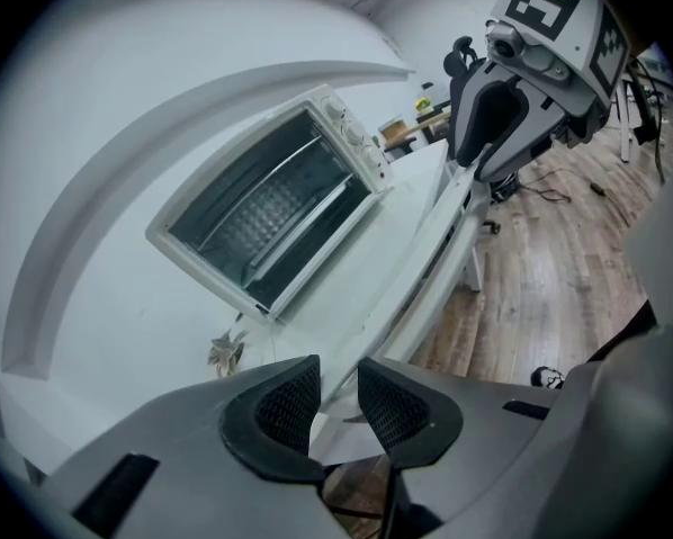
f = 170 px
Distance of the white toaster oven at pixel (x=274, y=206) relative to the spot at (x=369, y=342) (inches)? 18.8
Which of the white toaster oven at pixel (x=274, y=206) or the spot at (x=220, y=185) is the shorter distance from the camera? spot at (x=220, y=185)
What's the depth of the spot at (x=420, y=263) in this frame (inches)? 4.7
distance from the spot at (x=420, y=263) to the spot at (x=357, y=129) (inches)? 12.1
From the spot at (x=393, y=404), how far is the spot at (x=312, y=260) (inches)? 10.7
